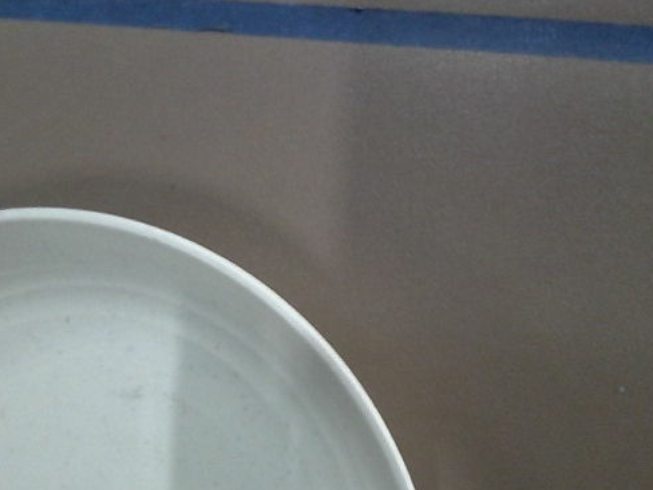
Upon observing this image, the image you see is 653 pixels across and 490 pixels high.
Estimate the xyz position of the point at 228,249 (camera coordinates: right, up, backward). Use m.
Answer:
(-0.028, -0.001, -0.176)

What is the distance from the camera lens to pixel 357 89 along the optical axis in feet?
0.566

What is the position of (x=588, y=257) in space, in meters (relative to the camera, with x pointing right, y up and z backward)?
(0.068, -0.003, -0.158)

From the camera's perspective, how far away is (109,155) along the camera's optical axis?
18.5 cm

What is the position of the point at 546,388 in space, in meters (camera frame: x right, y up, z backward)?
(0.057, -0.037, -0.158)

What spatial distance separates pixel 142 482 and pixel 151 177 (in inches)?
3.41

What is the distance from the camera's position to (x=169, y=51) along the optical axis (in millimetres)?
183

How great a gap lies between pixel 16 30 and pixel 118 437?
0.125 m

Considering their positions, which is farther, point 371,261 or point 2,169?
point 2,169

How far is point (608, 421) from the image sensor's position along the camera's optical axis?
0.507ft

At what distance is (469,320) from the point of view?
0.163 metres

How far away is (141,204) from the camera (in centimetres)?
18.2

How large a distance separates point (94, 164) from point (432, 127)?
0.099 m

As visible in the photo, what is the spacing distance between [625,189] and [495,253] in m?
0.037

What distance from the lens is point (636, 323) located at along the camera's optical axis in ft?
0.509

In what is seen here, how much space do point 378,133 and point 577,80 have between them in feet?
0.178

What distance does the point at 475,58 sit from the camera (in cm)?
16.7

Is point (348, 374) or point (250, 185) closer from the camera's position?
point (348, 374)

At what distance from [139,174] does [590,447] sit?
14.4 centimetres

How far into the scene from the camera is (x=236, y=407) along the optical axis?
6.67 inches

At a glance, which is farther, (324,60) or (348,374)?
(324,60)
